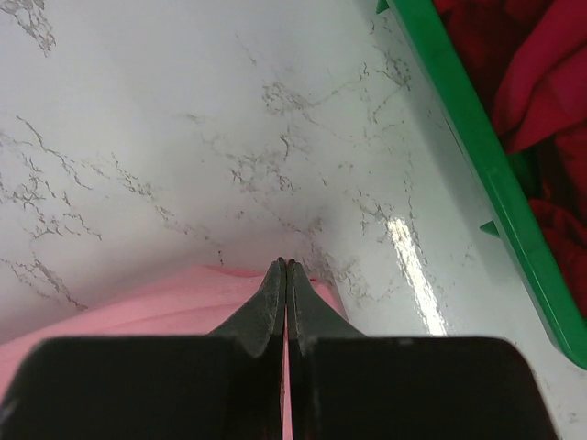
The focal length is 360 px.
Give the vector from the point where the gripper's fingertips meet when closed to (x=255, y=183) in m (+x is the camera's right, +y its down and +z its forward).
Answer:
(-0.020, -0.043, 0.067)

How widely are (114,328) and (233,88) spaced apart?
17.6 centimetres

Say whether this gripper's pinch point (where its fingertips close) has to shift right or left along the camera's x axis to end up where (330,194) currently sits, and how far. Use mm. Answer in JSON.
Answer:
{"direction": "right", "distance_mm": 25}

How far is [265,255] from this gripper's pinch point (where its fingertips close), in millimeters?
73

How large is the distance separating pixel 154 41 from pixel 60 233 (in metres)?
0.142

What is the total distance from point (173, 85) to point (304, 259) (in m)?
0.132

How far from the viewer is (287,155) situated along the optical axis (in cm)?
21.0

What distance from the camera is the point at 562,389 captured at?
0.203 meters

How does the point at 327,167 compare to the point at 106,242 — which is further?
the point at 106,242

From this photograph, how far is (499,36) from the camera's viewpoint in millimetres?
137

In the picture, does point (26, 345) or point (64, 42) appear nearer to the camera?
point (64, 42)

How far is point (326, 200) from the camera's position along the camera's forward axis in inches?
8.28

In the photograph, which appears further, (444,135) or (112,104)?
(112,104)

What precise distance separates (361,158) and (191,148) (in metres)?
0.103

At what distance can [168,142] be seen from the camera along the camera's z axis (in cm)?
22.1

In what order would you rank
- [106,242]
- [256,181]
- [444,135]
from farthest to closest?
[106,242], [256,181], [444,135]

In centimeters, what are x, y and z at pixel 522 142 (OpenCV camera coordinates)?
(8.6, -2.9, 13.3)

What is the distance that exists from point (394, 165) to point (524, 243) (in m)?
0.081

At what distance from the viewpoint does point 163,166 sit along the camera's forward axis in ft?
0.734

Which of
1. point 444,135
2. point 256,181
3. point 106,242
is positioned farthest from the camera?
point 106,242

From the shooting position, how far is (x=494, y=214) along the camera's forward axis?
0.471 ft

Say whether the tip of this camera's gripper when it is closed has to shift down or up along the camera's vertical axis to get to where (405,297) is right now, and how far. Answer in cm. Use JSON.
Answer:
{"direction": "down", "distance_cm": 2.4}

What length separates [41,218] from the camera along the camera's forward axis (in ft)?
0.798

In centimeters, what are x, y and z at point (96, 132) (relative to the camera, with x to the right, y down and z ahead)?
(-12.5, -5.7, 22.8)

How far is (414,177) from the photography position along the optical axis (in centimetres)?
20.1

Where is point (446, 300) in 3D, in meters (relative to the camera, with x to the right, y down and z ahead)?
(0.090, 0.046, 0.207)

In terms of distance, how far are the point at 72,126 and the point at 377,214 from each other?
0.201 meters
